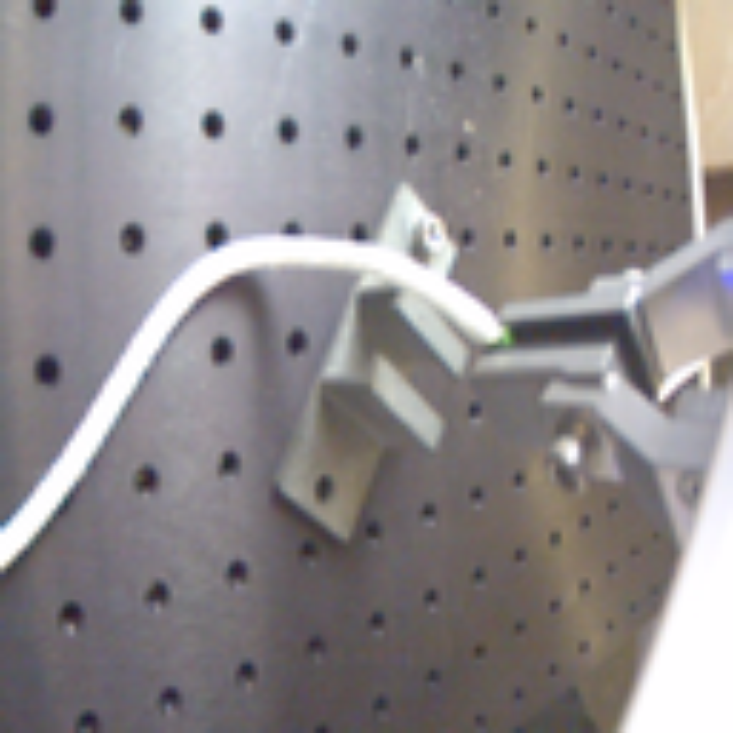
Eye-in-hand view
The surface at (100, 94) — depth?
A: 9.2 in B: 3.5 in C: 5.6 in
C
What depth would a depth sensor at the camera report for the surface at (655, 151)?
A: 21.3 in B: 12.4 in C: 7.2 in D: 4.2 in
B
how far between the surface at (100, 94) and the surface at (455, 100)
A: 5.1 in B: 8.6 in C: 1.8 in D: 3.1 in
A
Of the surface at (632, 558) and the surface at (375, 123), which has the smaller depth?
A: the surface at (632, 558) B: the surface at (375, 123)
B
